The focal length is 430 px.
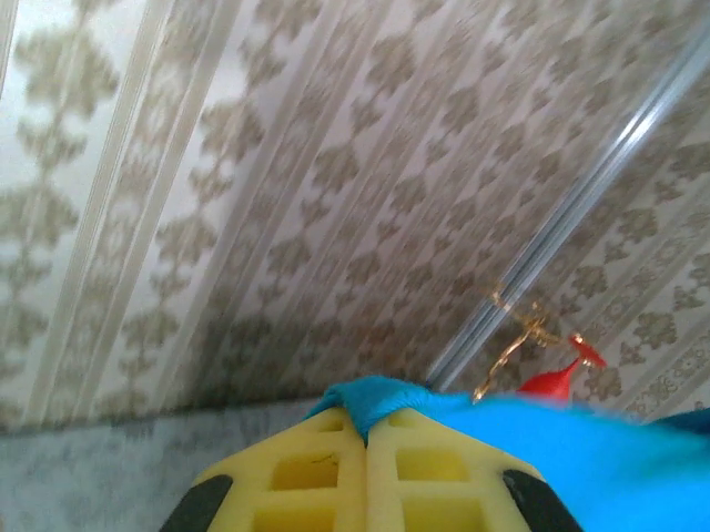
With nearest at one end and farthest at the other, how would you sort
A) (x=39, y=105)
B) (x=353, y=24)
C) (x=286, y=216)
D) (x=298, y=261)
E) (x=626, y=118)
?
(x=39, y=105), (x=353, y=24), (x=286, y=216), (x=298, y=261), (x=626, y=118)

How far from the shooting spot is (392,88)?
501 millimetres

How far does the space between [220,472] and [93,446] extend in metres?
0.60

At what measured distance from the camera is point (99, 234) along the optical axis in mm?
427

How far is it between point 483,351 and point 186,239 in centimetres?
73.9

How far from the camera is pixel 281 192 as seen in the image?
51.1 cm

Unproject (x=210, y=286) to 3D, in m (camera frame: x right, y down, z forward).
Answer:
(-0.186, 0.025, 0.540)

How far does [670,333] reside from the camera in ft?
2.45

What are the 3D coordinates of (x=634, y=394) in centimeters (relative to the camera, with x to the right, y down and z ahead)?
(49.8, 23.1, 77.4)

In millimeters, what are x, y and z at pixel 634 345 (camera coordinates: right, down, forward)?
(504, 144, 783)

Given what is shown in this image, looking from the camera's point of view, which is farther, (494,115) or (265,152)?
(494,115)

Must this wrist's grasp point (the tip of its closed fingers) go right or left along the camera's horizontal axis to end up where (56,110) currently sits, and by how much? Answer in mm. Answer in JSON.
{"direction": "left", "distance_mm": 247}

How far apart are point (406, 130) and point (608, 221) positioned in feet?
1.71

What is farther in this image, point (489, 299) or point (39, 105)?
point (489, 299)

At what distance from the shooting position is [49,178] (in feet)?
1.23

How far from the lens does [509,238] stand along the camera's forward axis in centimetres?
85.8

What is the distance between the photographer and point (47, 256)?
1.357 ft

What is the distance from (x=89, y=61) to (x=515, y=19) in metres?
0.47

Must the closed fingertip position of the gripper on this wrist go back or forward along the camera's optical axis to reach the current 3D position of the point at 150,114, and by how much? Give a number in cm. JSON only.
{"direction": "forward", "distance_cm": 29.1}

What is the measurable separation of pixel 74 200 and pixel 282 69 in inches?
9.09

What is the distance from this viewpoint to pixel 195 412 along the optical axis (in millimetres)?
657

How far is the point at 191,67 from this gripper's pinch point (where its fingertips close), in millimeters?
385

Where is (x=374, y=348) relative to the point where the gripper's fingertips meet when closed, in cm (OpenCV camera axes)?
(2.9, 12.6, 75.4)

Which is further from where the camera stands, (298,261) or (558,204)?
(558,204)

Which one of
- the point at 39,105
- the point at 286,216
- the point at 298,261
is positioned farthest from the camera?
the point at 298,261

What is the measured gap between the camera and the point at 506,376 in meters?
0.95

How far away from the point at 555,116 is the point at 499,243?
0.832 feet
